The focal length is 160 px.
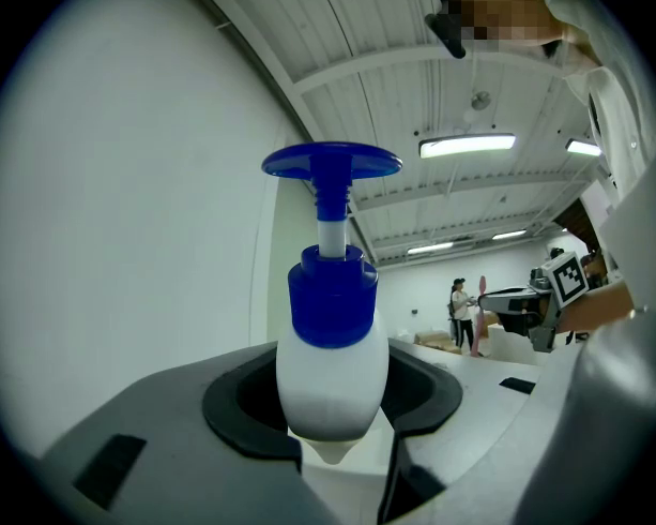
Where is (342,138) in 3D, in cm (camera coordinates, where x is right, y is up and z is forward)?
(16.6, 137.0, 152.6)

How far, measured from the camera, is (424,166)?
1.871 m

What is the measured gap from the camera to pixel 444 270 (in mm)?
4413

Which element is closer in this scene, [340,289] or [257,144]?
[340,289]

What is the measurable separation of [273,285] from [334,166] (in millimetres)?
1013

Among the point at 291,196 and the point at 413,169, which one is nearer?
the point at 291,196

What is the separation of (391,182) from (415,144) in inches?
27.69

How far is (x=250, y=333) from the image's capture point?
0.560 m

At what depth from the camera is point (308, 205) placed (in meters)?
1.724

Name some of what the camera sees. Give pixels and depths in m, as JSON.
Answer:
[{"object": "white pump bottle", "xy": [332, 353], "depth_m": 0.068}]

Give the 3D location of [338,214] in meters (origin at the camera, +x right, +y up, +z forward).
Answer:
(0.005, 0.020, 0.066)

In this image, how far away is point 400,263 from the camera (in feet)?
15.508

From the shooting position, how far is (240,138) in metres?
0.623

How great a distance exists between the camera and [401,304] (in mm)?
4652

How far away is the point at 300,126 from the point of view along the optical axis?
4.449 ft

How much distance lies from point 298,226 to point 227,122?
96.1 centimetres

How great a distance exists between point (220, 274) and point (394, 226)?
3.623m

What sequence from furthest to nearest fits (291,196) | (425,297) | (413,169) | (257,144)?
(425,297) → (413,169) → (291,196) → (257,144)
